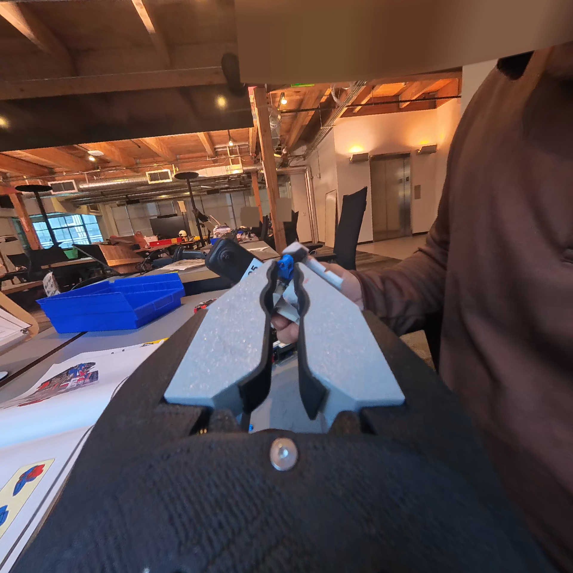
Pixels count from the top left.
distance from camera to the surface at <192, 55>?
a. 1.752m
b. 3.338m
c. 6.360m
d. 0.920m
b

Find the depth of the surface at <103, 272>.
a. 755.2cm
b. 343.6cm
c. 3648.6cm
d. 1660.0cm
b

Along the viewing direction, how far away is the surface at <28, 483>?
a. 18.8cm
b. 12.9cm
a

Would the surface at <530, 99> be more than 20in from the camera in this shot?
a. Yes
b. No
b

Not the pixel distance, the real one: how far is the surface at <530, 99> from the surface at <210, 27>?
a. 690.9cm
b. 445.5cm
b

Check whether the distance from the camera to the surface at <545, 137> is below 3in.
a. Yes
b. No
b

